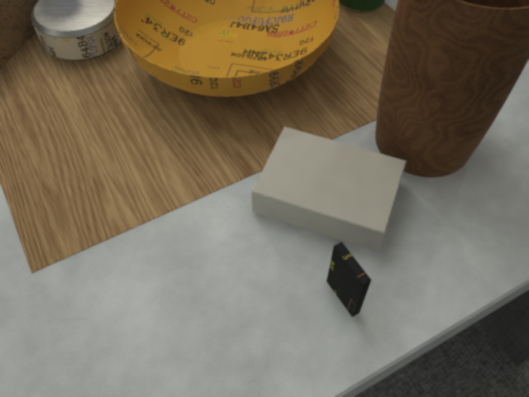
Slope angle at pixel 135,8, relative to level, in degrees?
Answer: 58 deg.
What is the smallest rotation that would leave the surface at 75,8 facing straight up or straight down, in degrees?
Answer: 0 deg.
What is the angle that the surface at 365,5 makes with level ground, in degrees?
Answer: 90 deg.
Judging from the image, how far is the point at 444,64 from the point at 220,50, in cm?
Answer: 25 cm.
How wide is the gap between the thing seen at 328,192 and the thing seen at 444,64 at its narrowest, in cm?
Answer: 1 cm.
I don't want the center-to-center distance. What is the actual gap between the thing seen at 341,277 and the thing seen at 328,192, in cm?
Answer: 3 cm.
